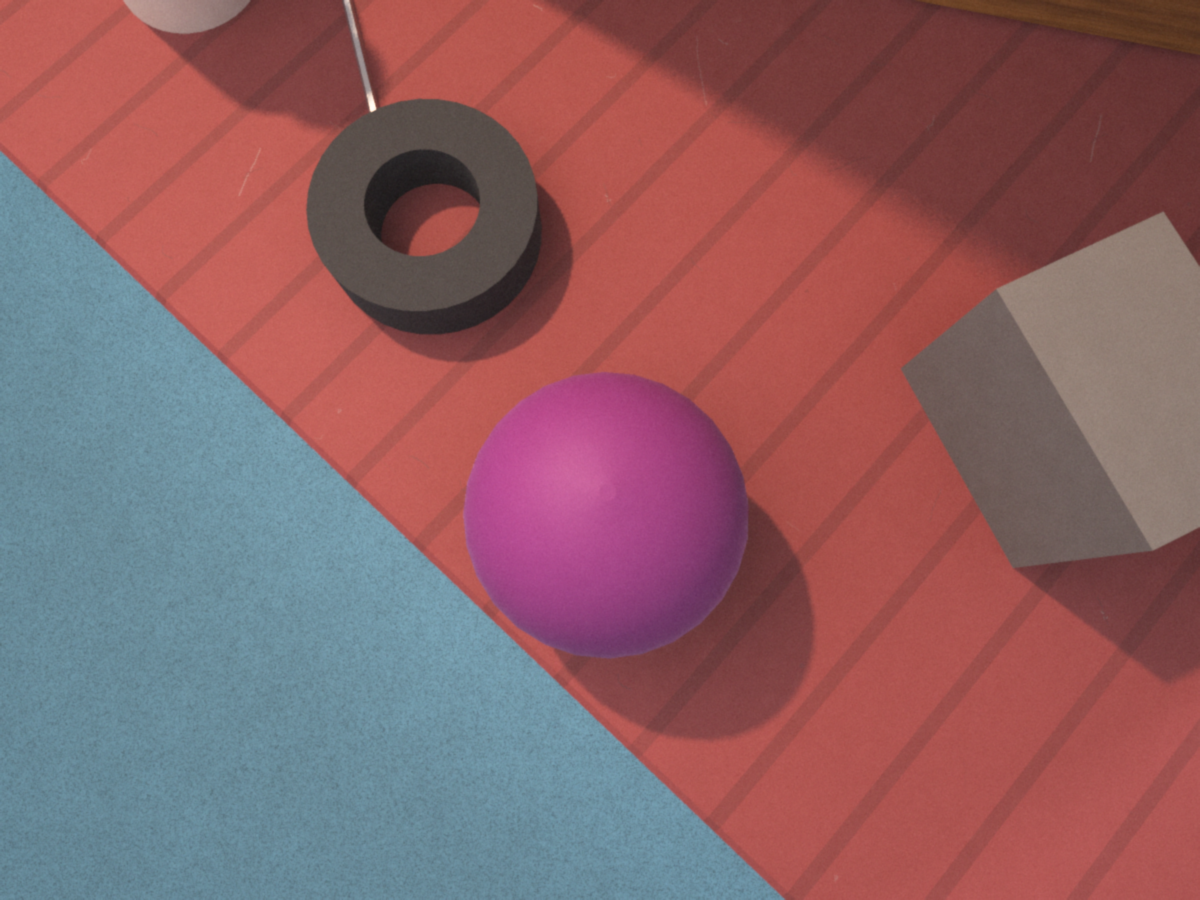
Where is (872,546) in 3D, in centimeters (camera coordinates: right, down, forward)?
(7.5, 2.7, 23.0)

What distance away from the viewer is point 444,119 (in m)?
0.235

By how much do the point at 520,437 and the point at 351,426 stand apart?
81 mm

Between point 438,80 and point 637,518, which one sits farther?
point 438,80

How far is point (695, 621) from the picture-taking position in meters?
0.184

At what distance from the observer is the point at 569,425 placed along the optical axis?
0.173 metres

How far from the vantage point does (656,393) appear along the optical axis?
0.600ft

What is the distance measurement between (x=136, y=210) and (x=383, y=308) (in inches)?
3.54

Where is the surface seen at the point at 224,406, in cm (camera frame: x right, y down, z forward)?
(-51.0, -5.9, 113.5)

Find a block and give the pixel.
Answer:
(1078, 400)

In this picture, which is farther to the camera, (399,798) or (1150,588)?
(399,798)

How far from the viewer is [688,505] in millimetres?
169

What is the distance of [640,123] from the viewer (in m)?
0.256

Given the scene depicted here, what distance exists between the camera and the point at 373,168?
0.761 feet

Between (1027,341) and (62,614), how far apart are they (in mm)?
1218

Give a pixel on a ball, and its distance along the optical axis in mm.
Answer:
[606, 515], 165 mm

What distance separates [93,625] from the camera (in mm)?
1077

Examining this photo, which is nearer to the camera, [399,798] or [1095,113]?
[1095,113]

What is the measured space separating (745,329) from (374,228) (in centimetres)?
11.1
